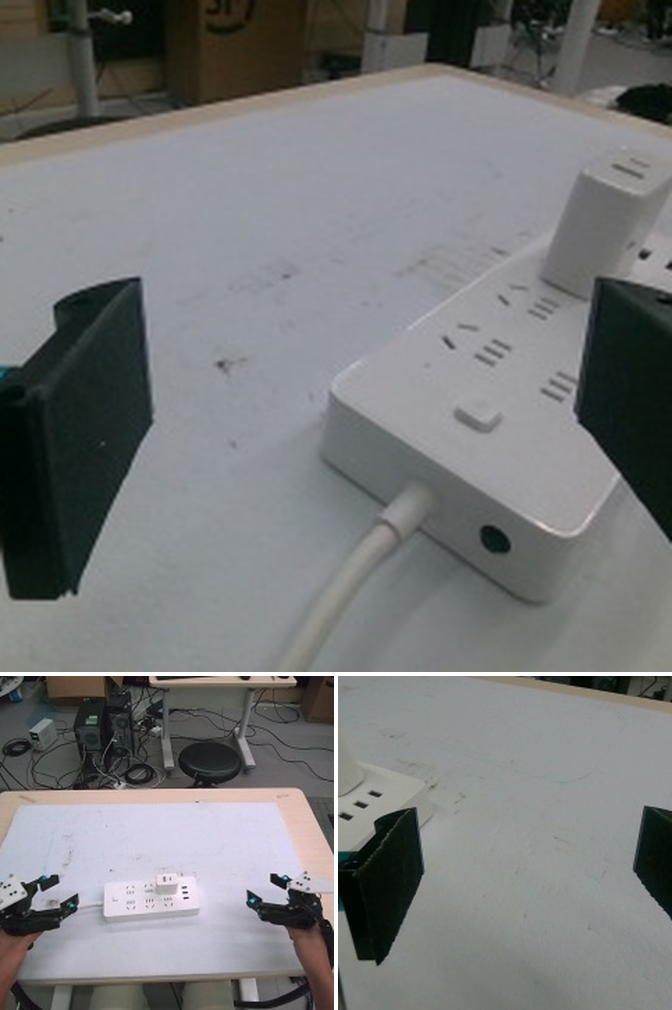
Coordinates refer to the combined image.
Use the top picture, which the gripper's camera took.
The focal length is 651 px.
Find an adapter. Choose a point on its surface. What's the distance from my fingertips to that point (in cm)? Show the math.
Where the fingertips would meet: at (362, 356), depth ~ 11.4 cm
Adapter: at (611, 216), depth ~ 25.0 cm
Forward = object depth - fingertip depth = 25.0 - 11.4 = 13.6 cm
Right of the fingertips ~ 10.7 cm
Down from the fingertips ~ -4.5 cm
Distance = sqrt(forward**2 + right**2 + down**2) = sqrt(13.6**2 + 10.7**2 + (-4.5)**2) = 17.9 cm
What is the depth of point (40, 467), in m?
0.071
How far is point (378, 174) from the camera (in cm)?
44.5
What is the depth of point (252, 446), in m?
0.228
